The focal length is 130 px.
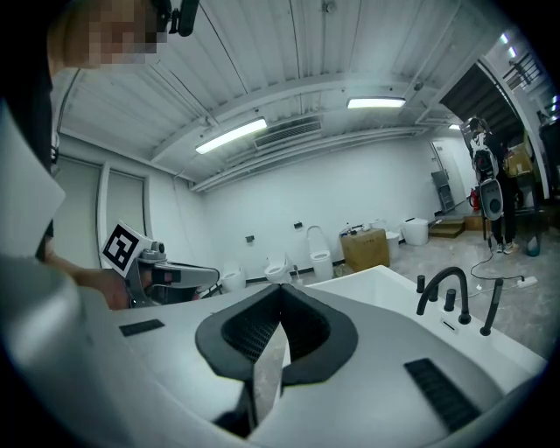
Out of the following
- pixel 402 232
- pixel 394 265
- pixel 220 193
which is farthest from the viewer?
pixel 220 193

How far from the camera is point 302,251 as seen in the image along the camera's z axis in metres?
2.867

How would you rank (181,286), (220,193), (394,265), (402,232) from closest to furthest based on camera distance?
(181,286), (394,265), (402,232), (220,193)

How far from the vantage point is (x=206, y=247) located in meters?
2.988

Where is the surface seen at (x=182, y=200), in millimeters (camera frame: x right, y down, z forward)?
(-2249, -449, 2617)

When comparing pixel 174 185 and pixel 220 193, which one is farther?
pixel 220 193

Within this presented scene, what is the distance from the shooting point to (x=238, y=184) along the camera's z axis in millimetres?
3216

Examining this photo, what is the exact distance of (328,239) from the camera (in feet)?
9.111

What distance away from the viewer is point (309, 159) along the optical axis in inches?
114.92

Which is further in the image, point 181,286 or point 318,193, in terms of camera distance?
point 318,193

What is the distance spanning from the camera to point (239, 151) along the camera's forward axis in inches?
104.66

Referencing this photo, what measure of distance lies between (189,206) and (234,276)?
195.8 centimetres

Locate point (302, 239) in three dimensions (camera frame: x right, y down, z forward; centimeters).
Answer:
(47.1, 41.5, 287.8)

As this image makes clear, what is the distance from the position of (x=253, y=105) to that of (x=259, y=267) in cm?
308.8

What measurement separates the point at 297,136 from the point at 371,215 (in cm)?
227.0

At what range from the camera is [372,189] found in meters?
2.619

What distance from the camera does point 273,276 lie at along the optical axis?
212.7cm

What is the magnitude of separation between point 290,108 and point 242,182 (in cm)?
198.7

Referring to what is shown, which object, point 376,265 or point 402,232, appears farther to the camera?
point 402,232

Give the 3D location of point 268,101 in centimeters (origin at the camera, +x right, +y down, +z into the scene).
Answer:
(-16.8, -158.0, 140.3)

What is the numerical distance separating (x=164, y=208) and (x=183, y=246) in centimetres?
84.3

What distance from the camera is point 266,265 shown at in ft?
9.821

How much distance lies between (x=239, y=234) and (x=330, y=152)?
2.927 metres
